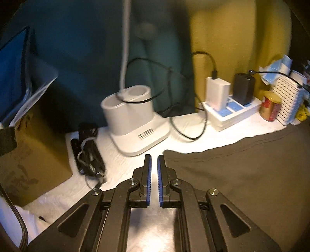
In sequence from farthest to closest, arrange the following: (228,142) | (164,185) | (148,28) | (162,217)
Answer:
(228,142)
(148,28)
(162,217)
(164,185)

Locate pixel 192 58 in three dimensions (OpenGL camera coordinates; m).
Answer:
(0.070, 0.127, -0.181)

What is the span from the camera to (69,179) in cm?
15.5

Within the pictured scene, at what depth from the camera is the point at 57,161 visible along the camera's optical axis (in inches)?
5.10

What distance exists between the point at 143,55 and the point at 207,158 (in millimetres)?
185

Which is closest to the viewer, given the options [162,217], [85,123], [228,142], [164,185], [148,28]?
[164,185]

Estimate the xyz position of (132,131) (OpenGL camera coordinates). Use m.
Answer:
(-0.038, -0.006, -0.209)

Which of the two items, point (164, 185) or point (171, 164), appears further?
point (171, 164)

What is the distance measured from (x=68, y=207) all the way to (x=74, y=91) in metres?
0.195

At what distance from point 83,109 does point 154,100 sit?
0.144 metres

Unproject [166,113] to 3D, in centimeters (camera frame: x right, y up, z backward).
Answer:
(2.7, 3.2, -25.3)

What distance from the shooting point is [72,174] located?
0.162m

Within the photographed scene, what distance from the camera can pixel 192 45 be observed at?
0.163 metres

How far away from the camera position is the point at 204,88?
21.5cm

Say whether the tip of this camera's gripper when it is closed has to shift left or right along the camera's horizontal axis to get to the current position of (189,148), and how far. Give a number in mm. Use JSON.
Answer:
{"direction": "right", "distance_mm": 58}

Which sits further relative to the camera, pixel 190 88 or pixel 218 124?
pixel 190 88

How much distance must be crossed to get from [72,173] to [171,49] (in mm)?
274

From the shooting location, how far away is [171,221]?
4.16 inches

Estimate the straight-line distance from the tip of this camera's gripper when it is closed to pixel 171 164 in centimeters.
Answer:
3.9

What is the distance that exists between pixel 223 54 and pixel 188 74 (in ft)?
0.288

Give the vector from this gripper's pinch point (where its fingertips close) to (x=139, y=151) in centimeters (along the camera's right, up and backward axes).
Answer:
(-2.3, -0.1, -5.3)

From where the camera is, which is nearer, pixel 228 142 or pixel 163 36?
pixel 163 36

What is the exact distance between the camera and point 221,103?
0.642 feet

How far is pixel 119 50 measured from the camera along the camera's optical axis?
146 millimetres

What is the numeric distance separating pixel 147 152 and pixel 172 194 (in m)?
0.127

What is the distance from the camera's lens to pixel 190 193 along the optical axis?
0.061 metres

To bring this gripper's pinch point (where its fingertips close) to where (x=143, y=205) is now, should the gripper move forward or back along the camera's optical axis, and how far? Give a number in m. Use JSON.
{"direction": "back", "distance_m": 0.070}
